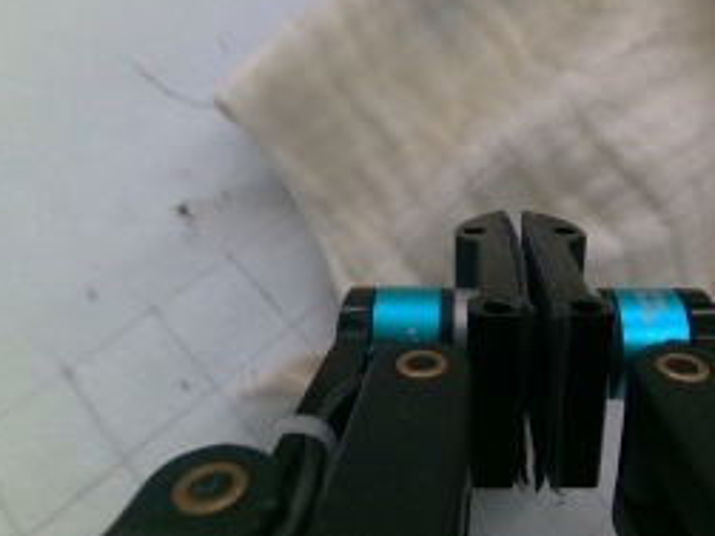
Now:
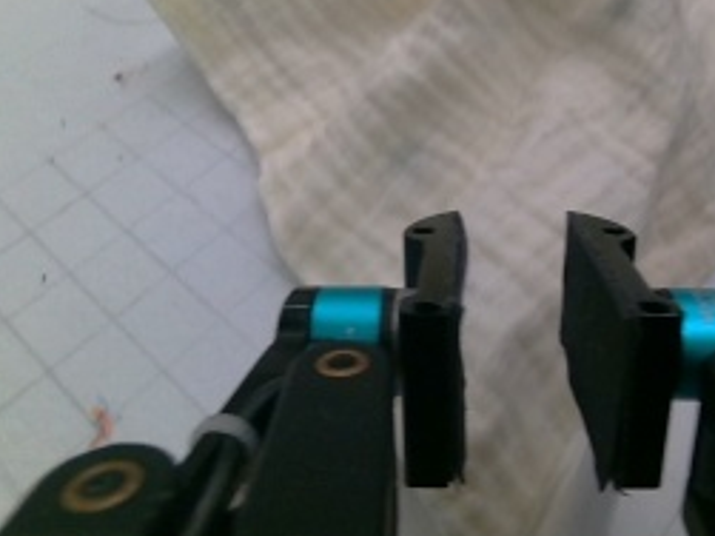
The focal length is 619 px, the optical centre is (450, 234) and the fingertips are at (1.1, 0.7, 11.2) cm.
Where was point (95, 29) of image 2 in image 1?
[149, 108]
